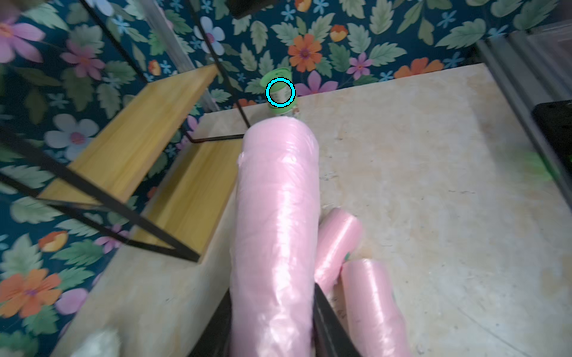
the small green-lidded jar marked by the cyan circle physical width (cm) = 6.1
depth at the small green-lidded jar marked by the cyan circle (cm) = 42.0
